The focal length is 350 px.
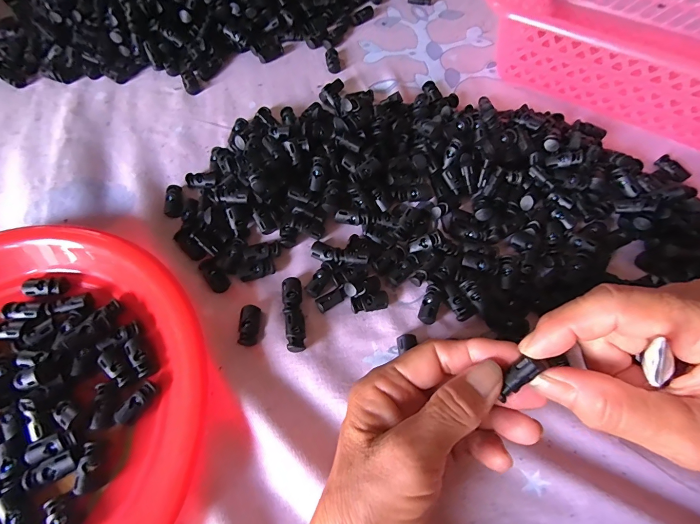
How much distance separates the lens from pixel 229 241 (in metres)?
0.276

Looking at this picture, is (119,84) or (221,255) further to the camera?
(119,84)

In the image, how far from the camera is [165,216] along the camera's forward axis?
28.7cm

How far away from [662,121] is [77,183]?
503 mm

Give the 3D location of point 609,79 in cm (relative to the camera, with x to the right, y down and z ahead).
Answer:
(21.9, -15.4, 29.4)

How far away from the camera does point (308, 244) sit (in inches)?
11.08

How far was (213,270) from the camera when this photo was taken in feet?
0.878

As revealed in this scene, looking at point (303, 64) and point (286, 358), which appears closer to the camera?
point (286, 358)

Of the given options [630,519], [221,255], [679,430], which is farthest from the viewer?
[221,255]

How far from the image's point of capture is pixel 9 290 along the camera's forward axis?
0.837ft

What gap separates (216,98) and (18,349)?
26.7cm

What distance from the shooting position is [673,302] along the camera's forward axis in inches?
5.52

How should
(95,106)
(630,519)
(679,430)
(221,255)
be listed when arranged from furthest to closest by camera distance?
(95,106) → (221,255) → (630,519) → (679,430)

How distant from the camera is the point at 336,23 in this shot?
15.20 inches

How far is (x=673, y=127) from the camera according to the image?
0.978 feet

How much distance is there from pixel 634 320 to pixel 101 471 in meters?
0.293

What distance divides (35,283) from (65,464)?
131mm

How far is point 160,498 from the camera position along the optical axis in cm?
19.4

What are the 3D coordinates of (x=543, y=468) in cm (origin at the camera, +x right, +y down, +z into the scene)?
(11.7, 12.5, 21.0)

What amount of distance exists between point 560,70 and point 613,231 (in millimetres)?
150

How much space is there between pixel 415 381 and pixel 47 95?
438 millimetres

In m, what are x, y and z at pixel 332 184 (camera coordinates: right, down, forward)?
(-0.014, -0.064, 0.286)

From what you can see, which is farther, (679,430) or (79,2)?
(79,2)
